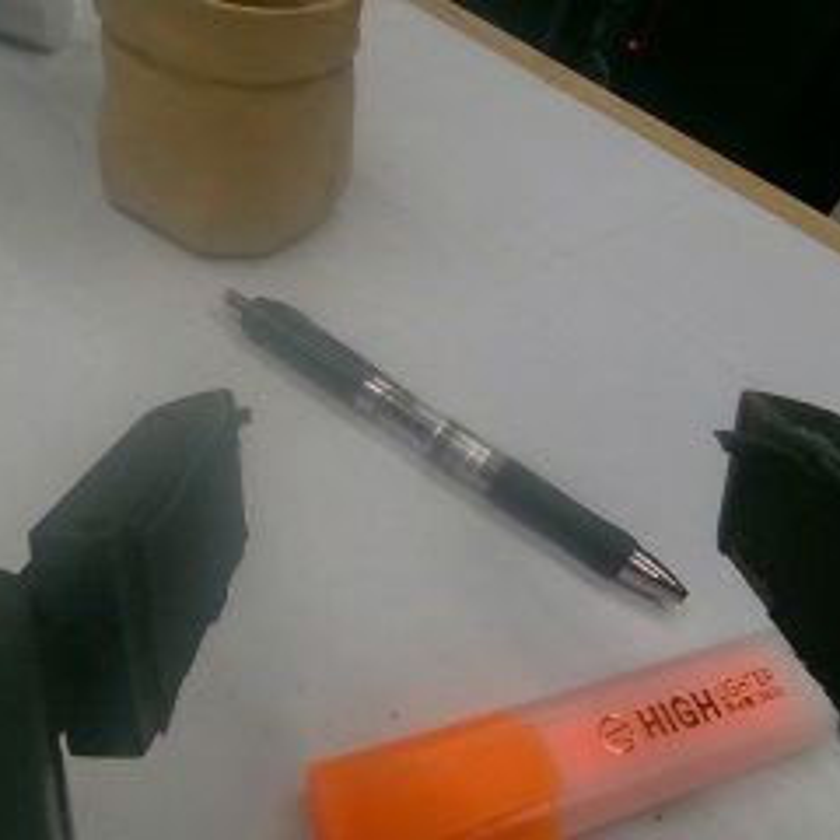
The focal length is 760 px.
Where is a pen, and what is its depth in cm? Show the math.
Pixel: (453, 449)
Opposite edges: (226, 294), (678, 600)
Span in pixels = sqrt((678 - 226)**2 + (600 - 294)**2) = 546 px
Real span ~ 14.9 cm
Depth = focal length * real span / span in pixels = 760 * 14.9 / 546 = 20.7 cm
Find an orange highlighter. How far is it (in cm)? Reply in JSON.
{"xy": [558, 743], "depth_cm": 14.0}
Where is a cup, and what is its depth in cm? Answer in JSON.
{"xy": [225, 106], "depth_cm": 20.7}
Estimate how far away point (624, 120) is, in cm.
48.5
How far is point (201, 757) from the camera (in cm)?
13.7
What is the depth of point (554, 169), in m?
0.359
